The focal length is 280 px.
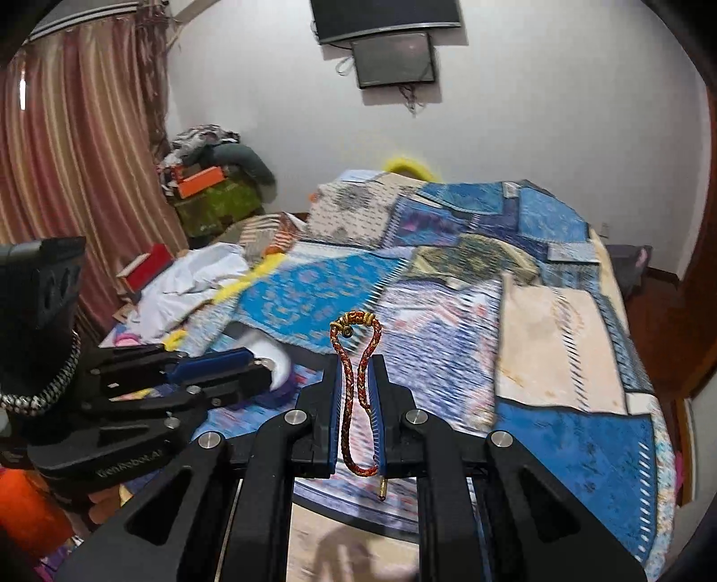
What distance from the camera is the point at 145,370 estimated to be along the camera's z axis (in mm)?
132

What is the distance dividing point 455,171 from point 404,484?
1.48m

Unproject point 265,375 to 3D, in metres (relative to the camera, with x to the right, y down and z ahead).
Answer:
(-0.048, 0.045, 0.149)

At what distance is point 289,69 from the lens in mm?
1173

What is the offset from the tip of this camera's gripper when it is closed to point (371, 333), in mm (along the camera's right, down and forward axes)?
(27, 9, 215)

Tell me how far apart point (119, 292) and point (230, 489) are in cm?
190.1

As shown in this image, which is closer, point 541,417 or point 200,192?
point 541,417

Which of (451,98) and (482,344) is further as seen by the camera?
(451,98)

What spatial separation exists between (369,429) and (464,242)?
40.6 cm

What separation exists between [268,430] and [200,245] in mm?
1940

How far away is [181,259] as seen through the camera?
0.91 meters

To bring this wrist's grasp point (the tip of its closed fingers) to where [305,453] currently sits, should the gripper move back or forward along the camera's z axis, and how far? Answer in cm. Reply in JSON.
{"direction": "back", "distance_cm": 6.2}

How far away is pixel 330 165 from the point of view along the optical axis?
1.53 m

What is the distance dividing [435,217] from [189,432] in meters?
0.69

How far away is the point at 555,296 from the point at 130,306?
155.6cm

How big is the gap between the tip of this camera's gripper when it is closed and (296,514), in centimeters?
12.1

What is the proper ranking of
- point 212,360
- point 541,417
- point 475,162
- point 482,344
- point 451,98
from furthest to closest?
point 475,162
point 451,98
point 482,344
point 541,417
point 212,360

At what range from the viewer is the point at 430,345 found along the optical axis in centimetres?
26.0

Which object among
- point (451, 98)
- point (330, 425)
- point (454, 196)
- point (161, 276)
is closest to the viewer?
point (330, 425)

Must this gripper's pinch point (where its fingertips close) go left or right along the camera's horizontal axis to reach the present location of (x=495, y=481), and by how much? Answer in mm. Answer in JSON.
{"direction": "right", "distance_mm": 36}

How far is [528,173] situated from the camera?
1124mm

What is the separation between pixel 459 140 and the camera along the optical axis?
1.17m

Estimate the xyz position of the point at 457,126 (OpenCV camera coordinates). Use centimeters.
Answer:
(54.7, -85.8, 113.1)

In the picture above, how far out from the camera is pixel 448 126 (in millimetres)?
1148

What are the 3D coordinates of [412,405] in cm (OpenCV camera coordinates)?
(2.1, 3.6, 8.6)

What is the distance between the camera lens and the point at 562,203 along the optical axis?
58.1cm
